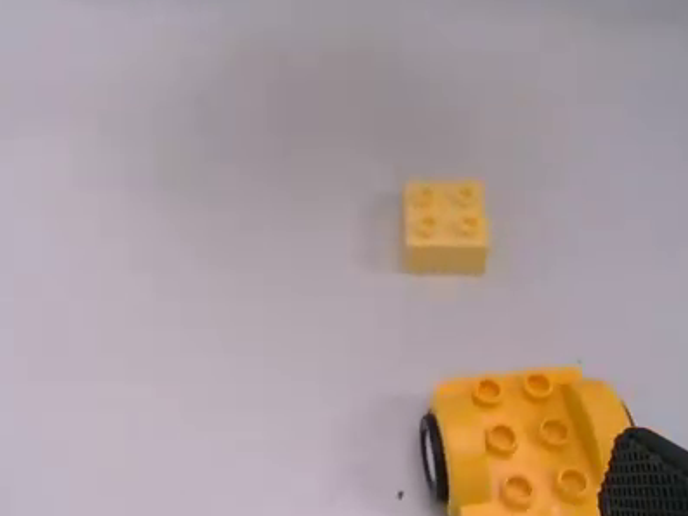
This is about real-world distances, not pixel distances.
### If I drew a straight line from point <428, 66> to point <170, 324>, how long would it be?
Approx. 8.1 inches.

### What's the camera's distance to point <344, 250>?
Approx. 11.6 inches.

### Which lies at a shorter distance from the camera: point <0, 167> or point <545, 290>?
Point <545, 290>.

